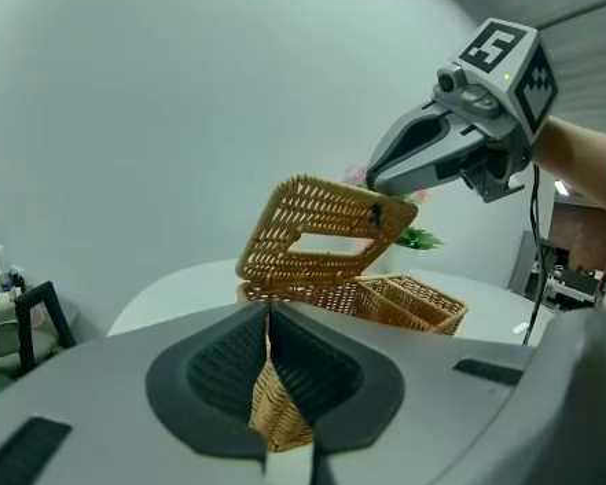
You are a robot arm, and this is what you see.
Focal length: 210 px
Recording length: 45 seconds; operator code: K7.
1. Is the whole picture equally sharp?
No, the closest parts look blurry.
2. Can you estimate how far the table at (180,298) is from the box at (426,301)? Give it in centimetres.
36
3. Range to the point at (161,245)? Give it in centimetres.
53
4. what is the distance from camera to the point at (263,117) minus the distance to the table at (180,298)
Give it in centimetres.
23
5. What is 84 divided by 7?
It is 12.
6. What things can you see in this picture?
There is a woven basket with a lid, a white table, a plant with pink flowers, two grippers, part of an arm and a dark-framed chair.
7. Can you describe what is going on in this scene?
A hand-held grey gripper with black and white markers is at the raised lid of a woven basket on a white table. Another gripper fills the foreground, close to the camera. Behind the basket are some flowers and a plain pale wall.
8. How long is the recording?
The recording is 45 seconds long.
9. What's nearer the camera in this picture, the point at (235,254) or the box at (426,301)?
box at (426,301)
